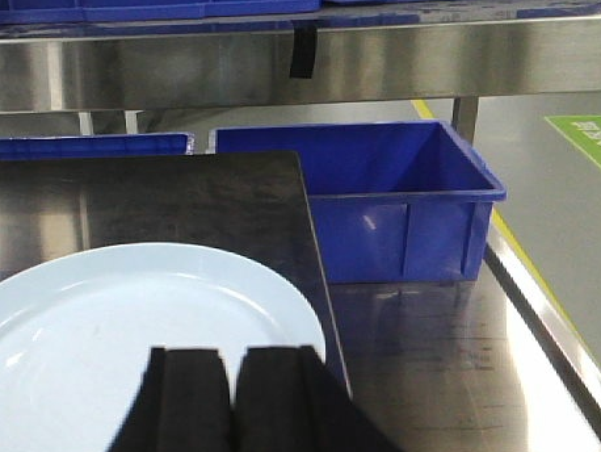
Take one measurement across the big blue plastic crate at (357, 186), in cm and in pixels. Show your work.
Physical size ≈ 28.6 cm
Endpoints: (357, 123), (359, 281)
Size in the image = √((359 - 357)² + (281 - 123)²) = 158 px
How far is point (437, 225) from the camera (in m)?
1.030
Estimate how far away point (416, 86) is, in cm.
51.0
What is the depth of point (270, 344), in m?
0.327
